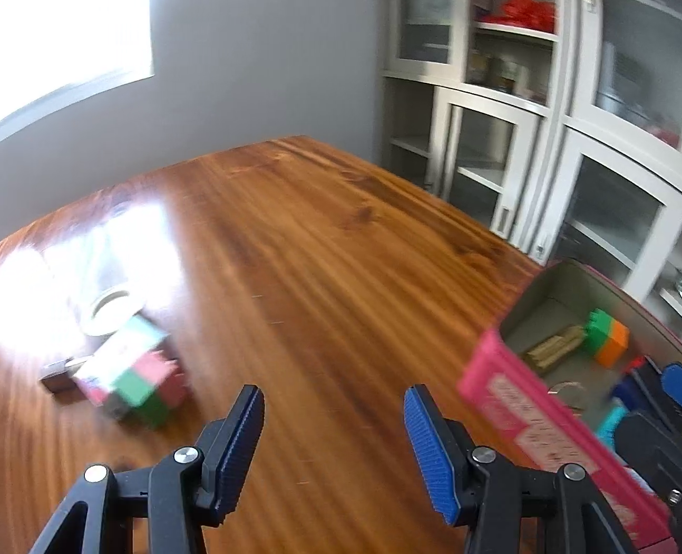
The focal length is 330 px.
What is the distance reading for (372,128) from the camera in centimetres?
144.1

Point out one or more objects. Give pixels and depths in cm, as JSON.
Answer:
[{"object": "worktop", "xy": [316, 273], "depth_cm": 31.1}]

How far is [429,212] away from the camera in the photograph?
16.79 inches

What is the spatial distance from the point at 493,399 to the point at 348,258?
7.94 inches

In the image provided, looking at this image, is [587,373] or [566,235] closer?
[587,373]

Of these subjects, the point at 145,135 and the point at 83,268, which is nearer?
the point at 83,268

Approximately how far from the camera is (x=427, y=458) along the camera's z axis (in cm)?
8.5

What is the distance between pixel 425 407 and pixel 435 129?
4.234 ft

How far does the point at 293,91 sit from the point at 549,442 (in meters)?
1.357

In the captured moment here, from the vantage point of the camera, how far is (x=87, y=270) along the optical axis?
31.7 cm

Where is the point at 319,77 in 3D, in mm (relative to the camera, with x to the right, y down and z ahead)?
(-81, -837, 1170)

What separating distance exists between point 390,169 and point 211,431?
1653mm

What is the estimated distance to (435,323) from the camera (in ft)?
0.863

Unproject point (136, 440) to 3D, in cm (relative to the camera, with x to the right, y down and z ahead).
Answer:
(-13.9, 10.8, 16.7)

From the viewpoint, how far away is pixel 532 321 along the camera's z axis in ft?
0.866

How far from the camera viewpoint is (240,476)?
7.7 cm

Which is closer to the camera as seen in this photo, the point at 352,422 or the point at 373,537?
the point at 373,537

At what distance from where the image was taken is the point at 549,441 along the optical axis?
0.476ft
